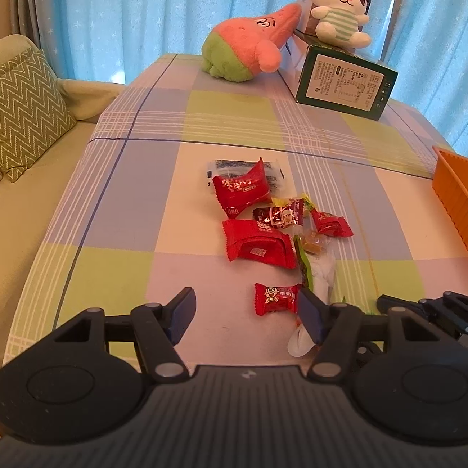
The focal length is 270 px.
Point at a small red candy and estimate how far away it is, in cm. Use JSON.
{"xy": [240, 192], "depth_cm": 25.3}
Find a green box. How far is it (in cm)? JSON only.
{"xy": [322, 75], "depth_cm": 43.4}
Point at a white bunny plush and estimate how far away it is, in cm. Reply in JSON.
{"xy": [340, 18], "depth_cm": 36.7}
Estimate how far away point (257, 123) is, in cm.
39.8
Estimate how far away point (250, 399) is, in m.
0.050
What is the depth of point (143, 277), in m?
0.218
